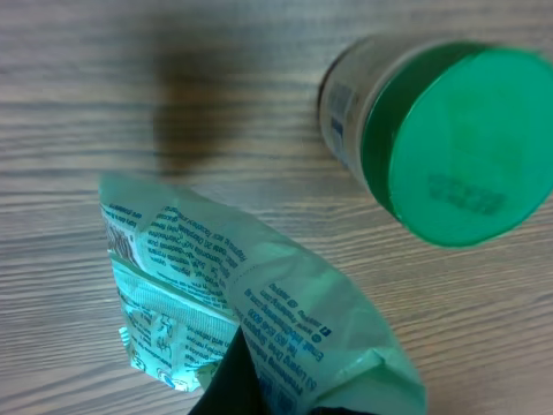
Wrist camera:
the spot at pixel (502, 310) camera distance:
271 millimeters
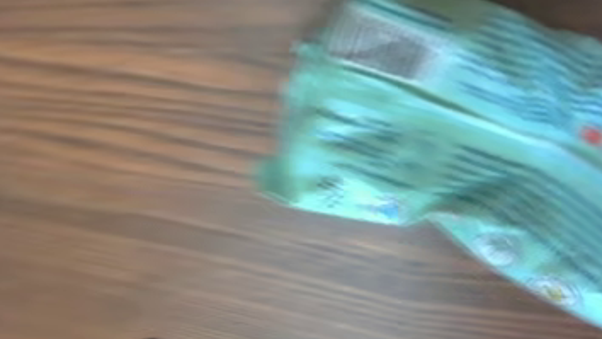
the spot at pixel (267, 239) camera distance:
217 millimeters
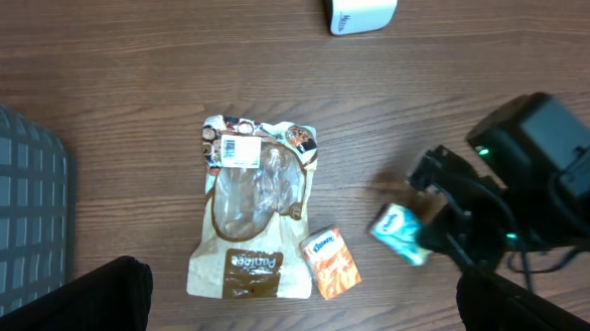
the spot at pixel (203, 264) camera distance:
402 millimeters
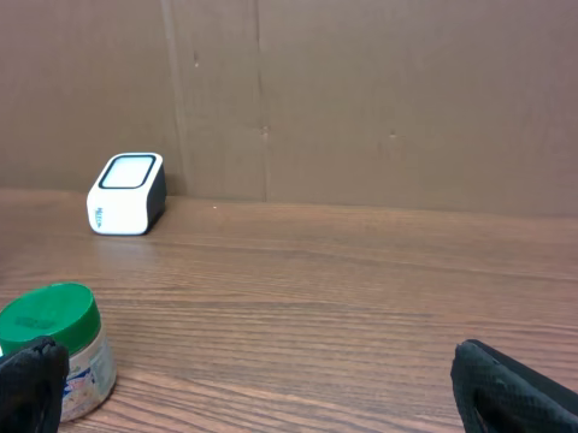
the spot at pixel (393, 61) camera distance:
527 millimeters
